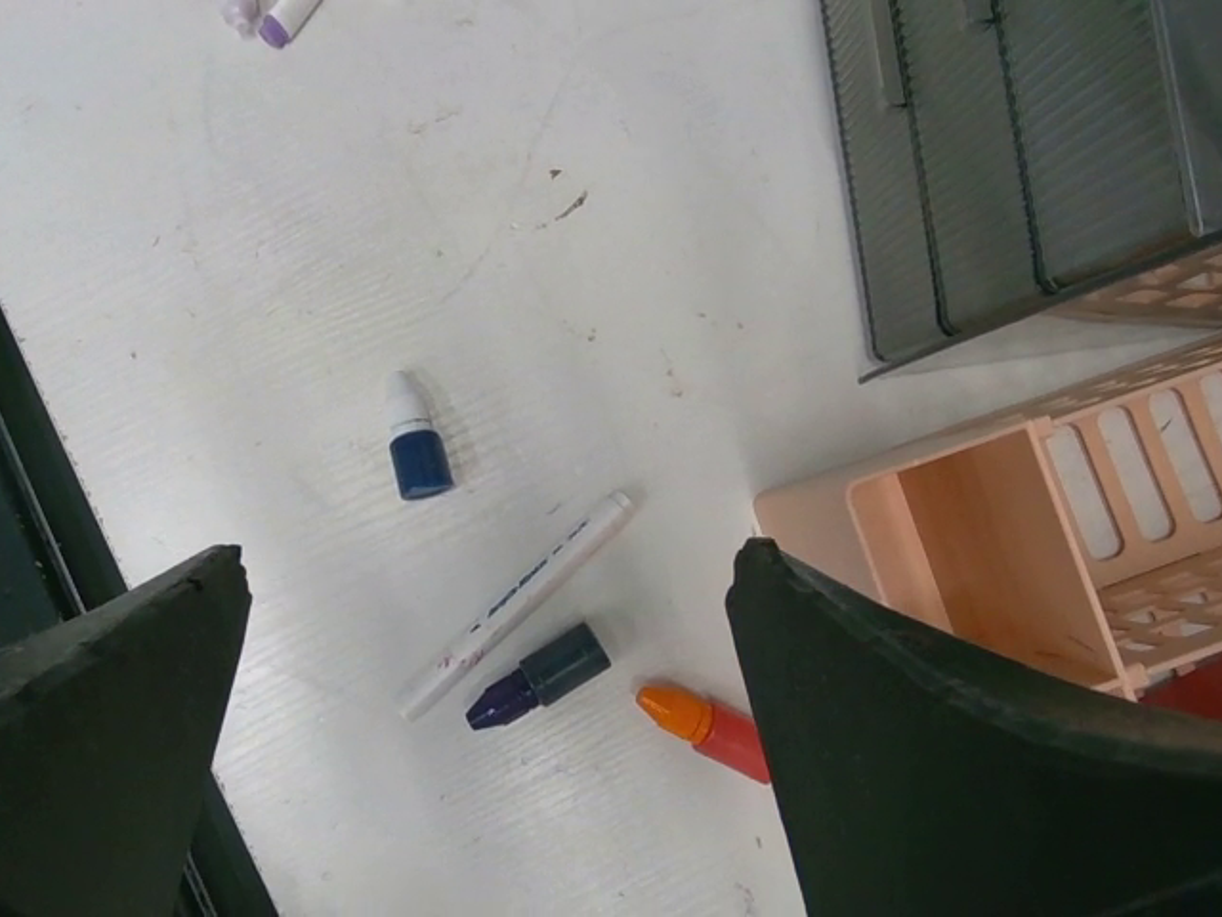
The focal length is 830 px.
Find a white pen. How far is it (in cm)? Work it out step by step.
Location: (598, 526)
Edge pixels: (400, 712), (627, 499)
Size in the image = √((627 - 400)² + (712 - 499)²) = 311 px
Actual size ≈ 12.3 cm
Distance = focal length × actual size / size in the image = 830 × 12.3 / 311 = 32.8 cm
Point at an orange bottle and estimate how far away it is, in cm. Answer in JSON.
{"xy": [722, 734], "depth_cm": 31.2}
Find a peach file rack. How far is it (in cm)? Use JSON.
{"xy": [1154, 574], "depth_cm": 33.2}
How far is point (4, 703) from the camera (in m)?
0.078
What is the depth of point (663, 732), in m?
0.329
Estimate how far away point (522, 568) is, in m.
0.334
